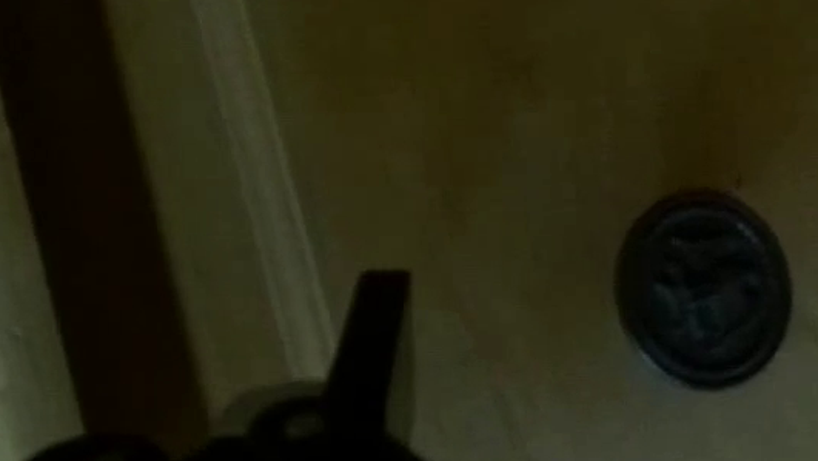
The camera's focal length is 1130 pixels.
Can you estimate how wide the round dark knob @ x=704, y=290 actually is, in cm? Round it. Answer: 3 cm.
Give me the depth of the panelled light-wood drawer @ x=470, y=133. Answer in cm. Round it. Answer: 18 cm.
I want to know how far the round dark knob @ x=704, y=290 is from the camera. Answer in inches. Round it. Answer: 7 in.
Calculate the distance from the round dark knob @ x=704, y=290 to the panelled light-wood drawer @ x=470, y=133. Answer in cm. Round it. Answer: 4 cm.
